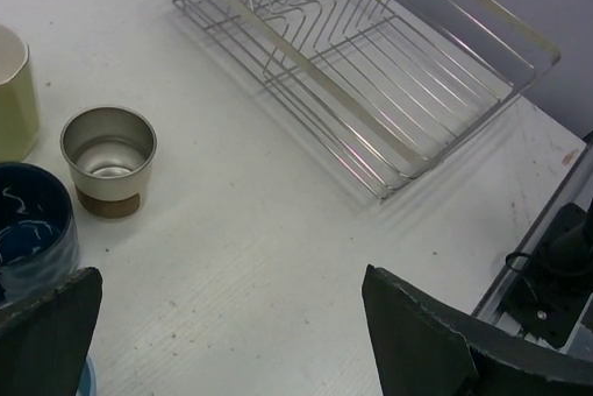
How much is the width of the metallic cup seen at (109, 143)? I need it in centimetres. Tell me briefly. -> Close to 7.7cm.
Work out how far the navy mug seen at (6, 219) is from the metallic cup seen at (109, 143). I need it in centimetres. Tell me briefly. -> 11.3cm
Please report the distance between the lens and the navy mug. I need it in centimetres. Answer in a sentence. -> The depth is 37.9cm.
